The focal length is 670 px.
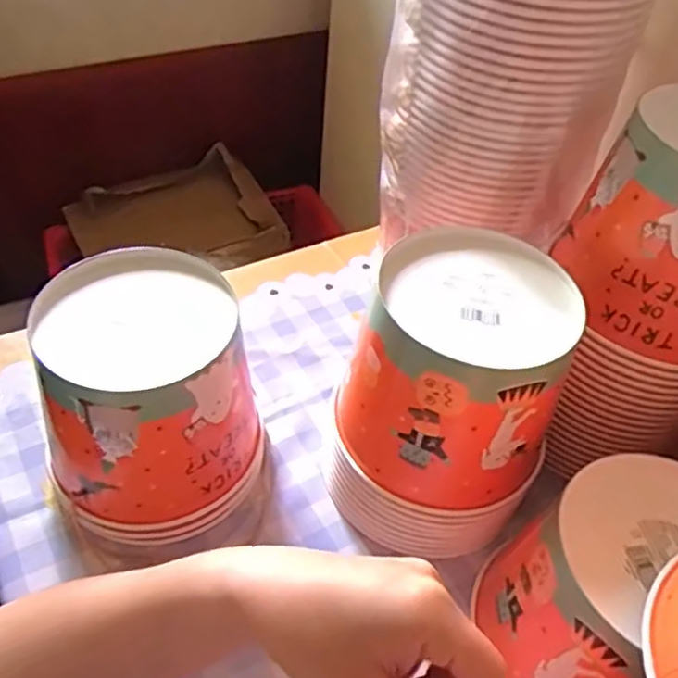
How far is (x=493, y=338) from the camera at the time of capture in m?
0.405

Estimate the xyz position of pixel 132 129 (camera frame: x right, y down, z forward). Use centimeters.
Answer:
(-31.3, -31.9, 101.3)

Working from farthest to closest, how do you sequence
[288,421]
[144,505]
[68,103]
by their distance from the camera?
[68,103] → [288,421] → [144,505]

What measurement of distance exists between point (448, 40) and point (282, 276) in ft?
1.041

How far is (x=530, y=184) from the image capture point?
507mm

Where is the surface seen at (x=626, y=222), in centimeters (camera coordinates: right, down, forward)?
(18.8, -7.6, 43.6)

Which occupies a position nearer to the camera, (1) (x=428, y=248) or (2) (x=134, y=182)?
(1) (x=428, y=248)

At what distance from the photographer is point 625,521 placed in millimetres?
397

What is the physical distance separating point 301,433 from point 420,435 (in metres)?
0.172

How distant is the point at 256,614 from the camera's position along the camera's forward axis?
26.6 cm

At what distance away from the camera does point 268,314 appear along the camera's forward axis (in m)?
0.664

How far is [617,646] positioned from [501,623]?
0.316 feet

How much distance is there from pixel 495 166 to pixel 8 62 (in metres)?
1.004

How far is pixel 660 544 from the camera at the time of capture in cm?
39.4

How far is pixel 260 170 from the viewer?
3.971ft

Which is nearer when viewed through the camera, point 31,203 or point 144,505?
point 144,505

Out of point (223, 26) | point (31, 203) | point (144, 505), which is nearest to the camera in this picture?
point (144, 505)

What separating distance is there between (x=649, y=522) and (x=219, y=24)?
105.0cm

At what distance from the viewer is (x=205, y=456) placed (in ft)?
1.479

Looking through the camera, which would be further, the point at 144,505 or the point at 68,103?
the point at 68,103

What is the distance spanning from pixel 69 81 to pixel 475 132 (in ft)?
2.138

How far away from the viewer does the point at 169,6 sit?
1.081 m

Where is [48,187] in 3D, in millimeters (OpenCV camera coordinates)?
(-444, -232, 1019)
